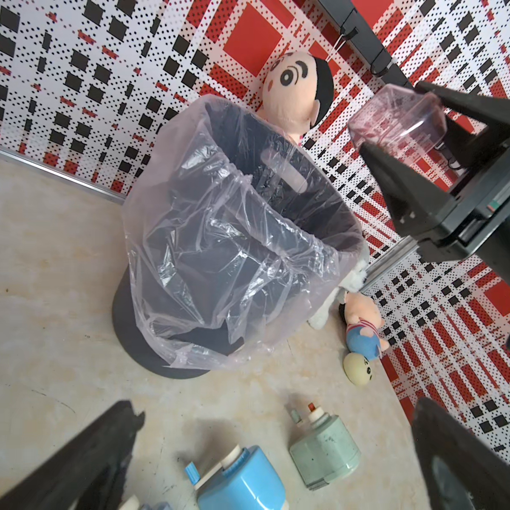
5.2 centimeters forward along the gripper axis — would that still leave it short of the pale blue sharpener at 240,484? True or false? true
What two moves in the plane at right angles to the fingers would put the TCP in line with the pale blue sharpener at 240,484? 3.2 centimeters to the left, then 24.1 centimeters down
